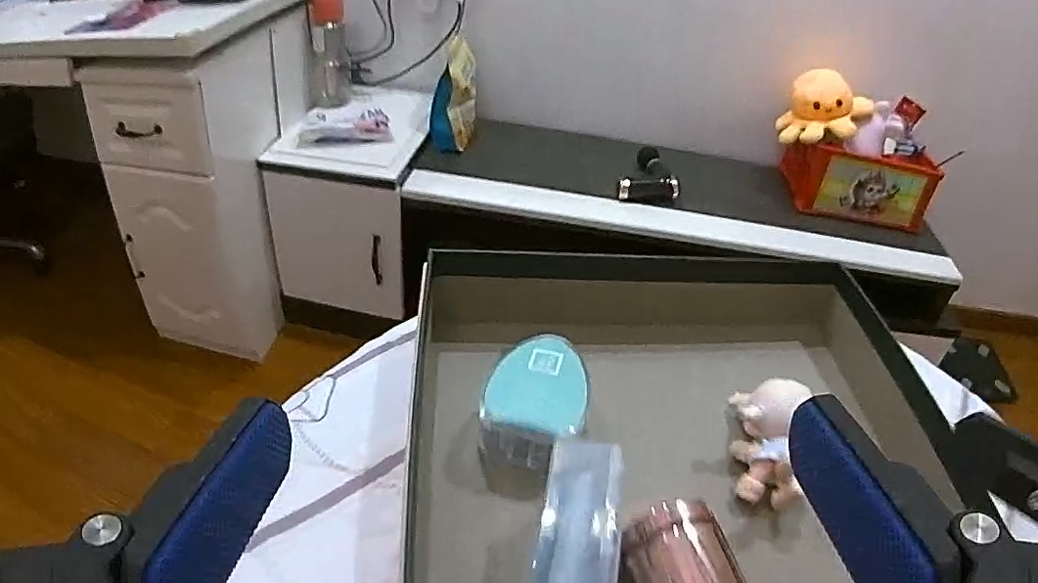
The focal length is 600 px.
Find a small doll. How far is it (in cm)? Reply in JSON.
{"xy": [757, 414], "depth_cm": 29.2}
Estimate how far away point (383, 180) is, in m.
1.08
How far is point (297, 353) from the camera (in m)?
1.26
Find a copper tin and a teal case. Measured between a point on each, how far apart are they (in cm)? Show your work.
Copper tin: pixel (682, 564), depth ≈ 21.1 cm
Teal case: pixel (535, 392), depth ≈ 28.9 cm
Offset in the image plane ≈ 8.1 cm
Depth offset = 28.9 − 21.1 = 7.8 cm
Total distance = √(offset in the image plane² + depth offset²) = √(8.1² + 7.8²) = 11.2 cm
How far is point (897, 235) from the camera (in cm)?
115.3
